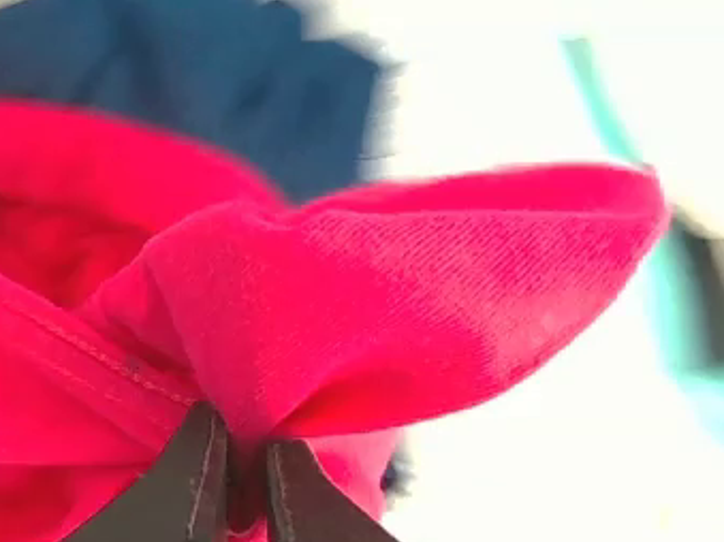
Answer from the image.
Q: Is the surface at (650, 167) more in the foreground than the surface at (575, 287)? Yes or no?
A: no
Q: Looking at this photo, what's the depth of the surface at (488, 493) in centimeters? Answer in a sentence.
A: The distance from the camera to the surface at (488, 493) is 39.7 cm.
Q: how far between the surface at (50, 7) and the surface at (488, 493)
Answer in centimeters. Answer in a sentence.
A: Taking depth into account, the surface at (50, 7) and the surface at (488, 493) are 28.1 cm apart.
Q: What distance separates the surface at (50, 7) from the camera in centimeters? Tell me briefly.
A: The depth at the surface at (50, 7) is 27.4 cm.
